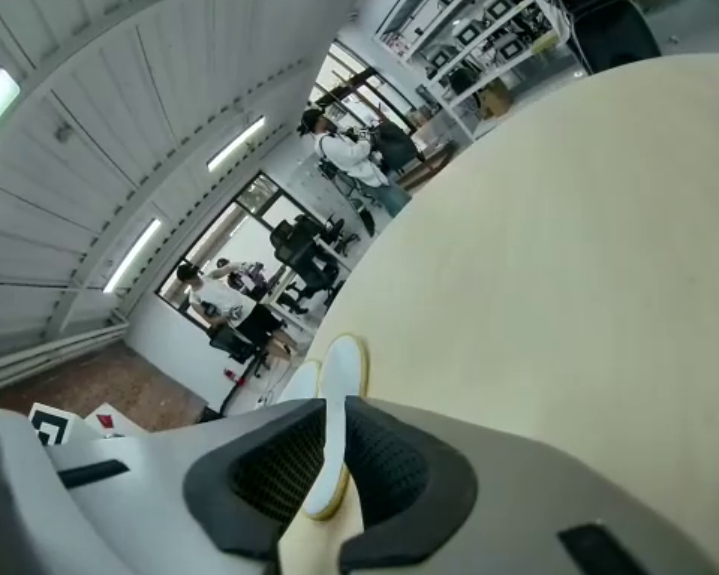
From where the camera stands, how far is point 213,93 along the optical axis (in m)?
1.89

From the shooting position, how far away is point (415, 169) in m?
3.75

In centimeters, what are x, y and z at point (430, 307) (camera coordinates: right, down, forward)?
(10.6, 3.0, 33.3)

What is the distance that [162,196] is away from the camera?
2.45 metres

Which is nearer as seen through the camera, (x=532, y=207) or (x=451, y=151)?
(x=532, y=207)

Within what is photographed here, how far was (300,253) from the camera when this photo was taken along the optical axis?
2.29 meters

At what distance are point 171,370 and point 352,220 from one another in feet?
15.98

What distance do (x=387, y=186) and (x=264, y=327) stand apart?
2.02 m

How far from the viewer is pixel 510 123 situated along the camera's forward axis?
0.47 meters

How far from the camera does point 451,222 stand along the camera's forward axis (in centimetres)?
43.2

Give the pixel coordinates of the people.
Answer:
[219,289]

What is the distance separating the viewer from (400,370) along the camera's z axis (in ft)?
0.98

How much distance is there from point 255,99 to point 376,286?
3779mm

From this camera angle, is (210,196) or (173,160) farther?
(210,196)

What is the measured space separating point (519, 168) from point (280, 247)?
2.17 metres

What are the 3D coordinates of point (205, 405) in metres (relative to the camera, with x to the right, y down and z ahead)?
(-2.962, 2.344, 3.566)

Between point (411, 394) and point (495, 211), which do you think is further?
point (495, 211)

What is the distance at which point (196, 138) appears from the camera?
7.208 ft
